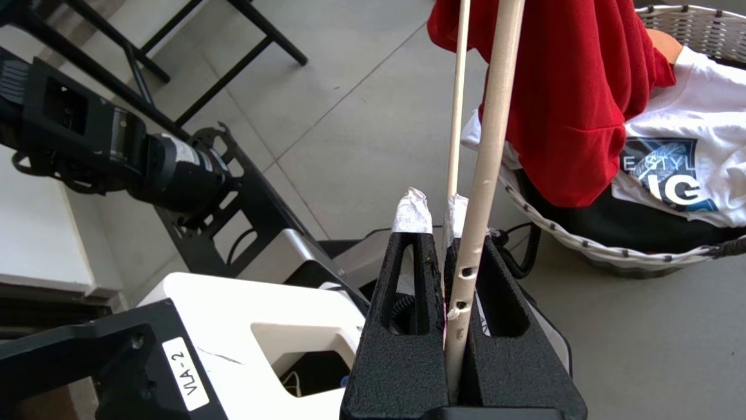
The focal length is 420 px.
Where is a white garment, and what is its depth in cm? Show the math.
Location: (716, 160)
Edge pixels: (706, 221), (733, 68)
Size in the image = √((733 − 706)² + (221 − 68)²) = 155 px
Physical size ≈ 18.5 cm
Distance from the camera = focal length × physical size ÷ size in the image = 420 × 18.5 ÷ 155 = 50.1 cm
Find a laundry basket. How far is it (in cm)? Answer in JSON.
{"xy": [718, 33], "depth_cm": 53.7}
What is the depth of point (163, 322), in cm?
22.6
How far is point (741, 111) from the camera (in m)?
0.487
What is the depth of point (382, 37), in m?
1.145
